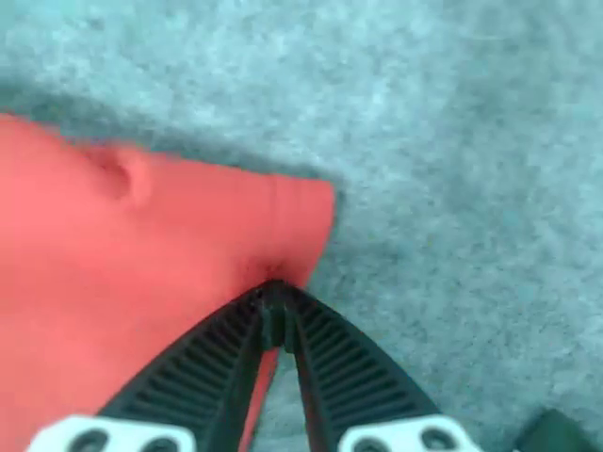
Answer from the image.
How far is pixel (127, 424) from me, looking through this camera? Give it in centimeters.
7cm
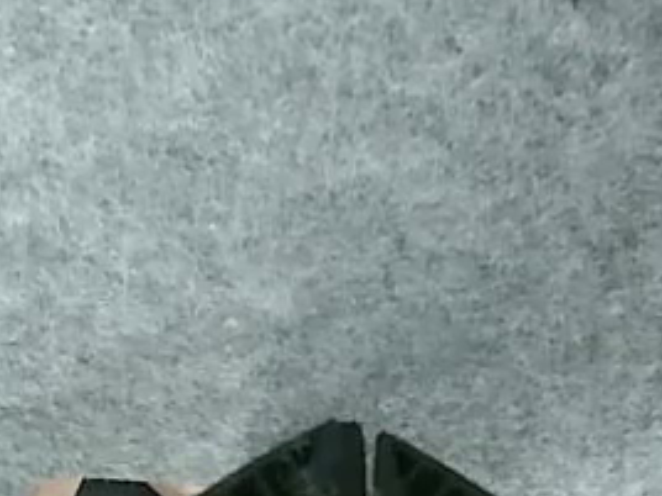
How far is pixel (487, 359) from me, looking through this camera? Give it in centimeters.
21cm
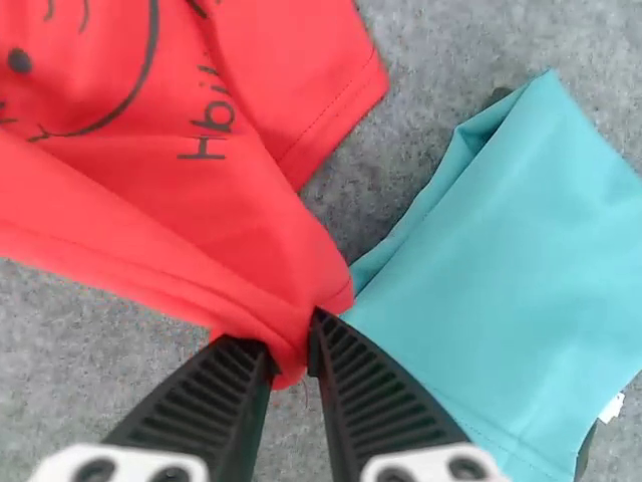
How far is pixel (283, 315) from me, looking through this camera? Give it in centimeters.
13cm
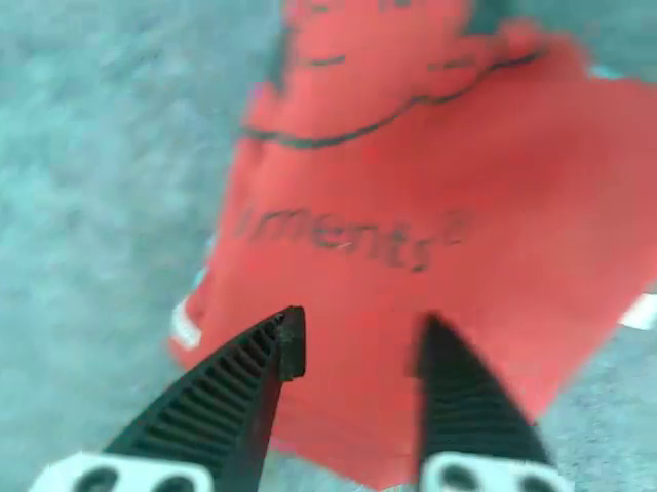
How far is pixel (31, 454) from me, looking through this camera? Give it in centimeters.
24cm
